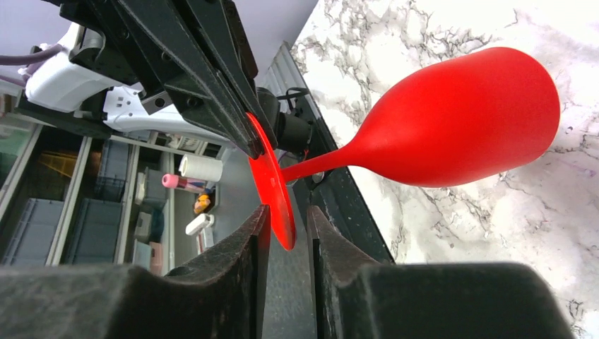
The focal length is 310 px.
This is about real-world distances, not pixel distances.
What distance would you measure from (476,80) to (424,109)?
0.110ft

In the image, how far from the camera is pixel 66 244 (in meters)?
1.774

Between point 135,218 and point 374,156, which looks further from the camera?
point 135,218

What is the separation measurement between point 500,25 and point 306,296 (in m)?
0.424

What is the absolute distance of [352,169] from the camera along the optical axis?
0.444 metres

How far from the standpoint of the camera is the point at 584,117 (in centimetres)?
23.4

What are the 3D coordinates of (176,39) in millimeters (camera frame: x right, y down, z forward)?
(-59, -62, 144)

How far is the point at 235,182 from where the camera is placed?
2.635 ft

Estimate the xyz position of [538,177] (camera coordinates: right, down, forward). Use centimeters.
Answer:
(19.8, 0.5, 25.2)

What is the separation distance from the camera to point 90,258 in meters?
1.783

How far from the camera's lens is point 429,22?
1.232 feet

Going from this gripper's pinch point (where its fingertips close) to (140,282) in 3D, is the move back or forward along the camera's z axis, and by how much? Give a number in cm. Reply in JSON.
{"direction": "back", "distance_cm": 11.6}

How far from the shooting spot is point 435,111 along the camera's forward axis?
6.25 inches

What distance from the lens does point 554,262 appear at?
0.234 m

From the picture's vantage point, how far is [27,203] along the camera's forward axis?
1869 mm

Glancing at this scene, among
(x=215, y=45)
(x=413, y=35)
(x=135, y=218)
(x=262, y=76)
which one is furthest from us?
(x=135, y=218)

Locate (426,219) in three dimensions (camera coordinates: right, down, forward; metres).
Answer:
(0.135, 0.052, 0.331)

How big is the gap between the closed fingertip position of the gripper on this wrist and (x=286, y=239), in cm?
1.4

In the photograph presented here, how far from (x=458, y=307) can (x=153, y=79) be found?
0.207 metres

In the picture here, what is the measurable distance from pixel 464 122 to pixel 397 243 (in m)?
0.228

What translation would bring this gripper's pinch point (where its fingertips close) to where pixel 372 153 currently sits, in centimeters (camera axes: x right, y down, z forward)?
(4.4, -2.9, 1.9)

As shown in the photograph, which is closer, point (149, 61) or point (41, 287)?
point (41, 287)

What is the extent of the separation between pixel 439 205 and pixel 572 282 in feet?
0.400

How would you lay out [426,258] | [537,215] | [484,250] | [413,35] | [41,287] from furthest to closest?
[413,35], [426,258], [484,250], [537,215], [41,287]

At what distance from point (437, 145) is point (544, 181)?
0.157 metres

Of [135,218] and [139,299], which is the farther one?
[135,218]

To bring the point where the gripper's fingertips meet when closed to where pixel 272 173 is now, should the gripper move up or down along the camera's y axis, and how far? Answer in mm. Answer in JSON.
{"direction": "up", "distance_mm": 18}
